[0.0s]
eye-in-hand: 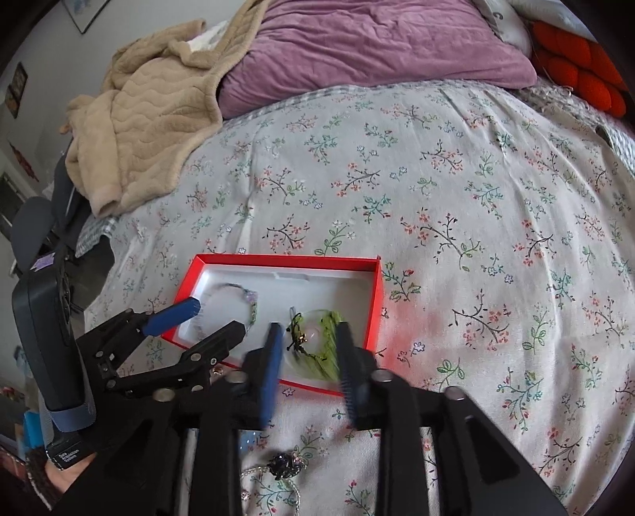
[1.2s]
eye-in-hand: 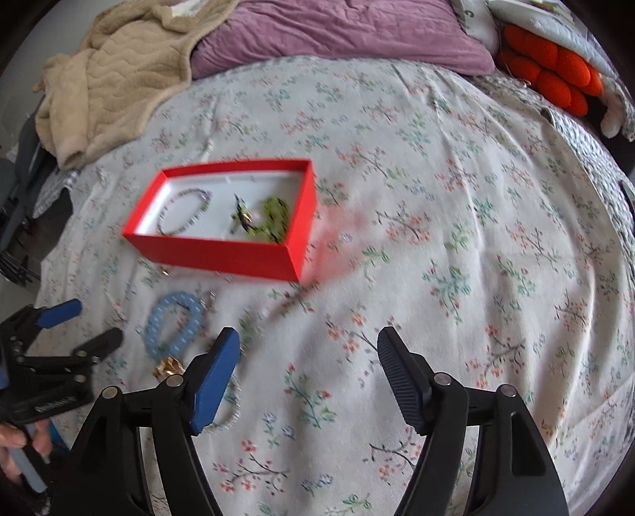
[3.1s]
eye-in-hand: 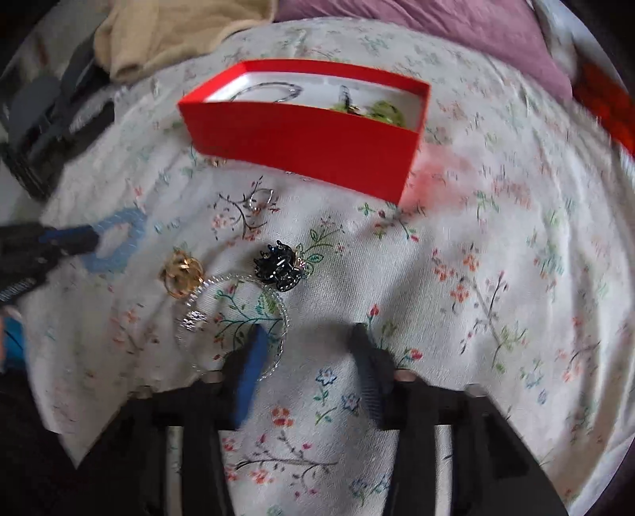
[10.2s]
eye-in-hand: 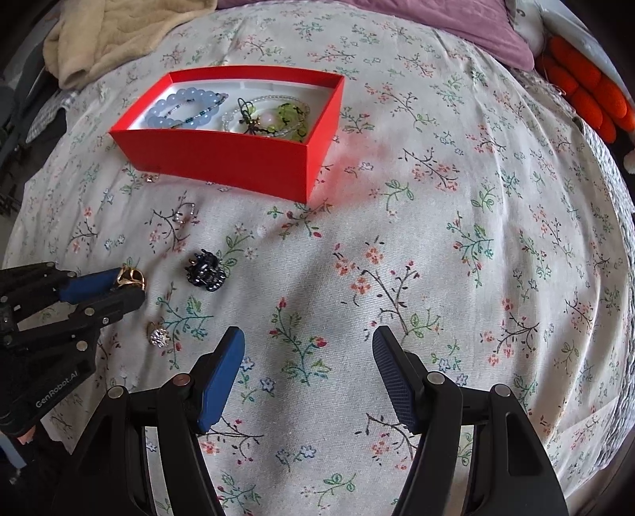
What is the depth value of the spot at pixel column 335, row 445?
114 mm

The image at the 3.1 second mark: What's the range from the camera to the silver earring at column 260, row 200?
156 mm

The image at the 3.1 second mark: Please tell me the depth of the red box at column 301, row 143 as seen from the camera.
138 mm

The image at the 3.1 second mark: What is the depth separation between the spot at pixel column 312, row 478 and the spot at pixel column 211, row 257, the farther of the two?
58 mm

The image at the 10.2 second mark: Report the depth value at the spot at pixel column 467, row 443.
110 mm

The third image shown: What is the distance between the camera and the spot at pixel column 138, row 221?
159 mm

